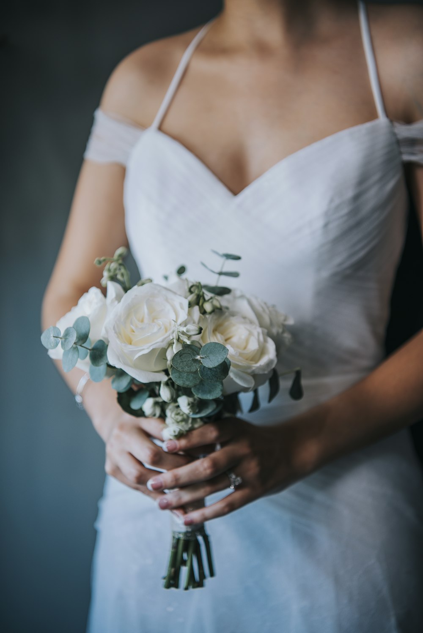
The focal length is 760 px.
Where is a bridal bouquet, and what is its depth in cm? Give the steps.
Location: (175, 361)
Endpoints: (122, 246), (213, 573)
Span in the image = sqrt((213 - 122)^2 + (573 - 246)^2) = 339 px
Real span: about 31.9 cm
Depth = focal length * real span / span in the image = 760 * 31.9 / 339 = 71.5 cm
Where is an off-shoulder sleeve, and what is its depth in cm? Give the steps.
Location: (111, 138)
Endpoints: (84, 157), (132, 123)
Span in the image = sqrt((132 - 84)^2 + (157 - 123)^2) = 59 px
Real span: about 7.9 cm
Depth = focal length * real span / span in the image = 760 * 7.9 / 59 = 101.8 cm
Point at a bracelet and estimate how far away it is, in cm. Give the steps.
Location: (80, 390)
Endpoints: (78, 407), (86, 372)
Span in the image = sqrt((86 - 78)^2 + (407 - 372)^2) = 36 px
Real span: about 4.0 cm
Depth = focal length * real span / span in the image = 760 * 4.0 / 36 = 84.4 cm
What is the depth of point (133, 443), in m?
0.797
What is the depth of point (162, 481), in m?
0.771
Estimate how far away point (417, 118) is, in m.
0.920
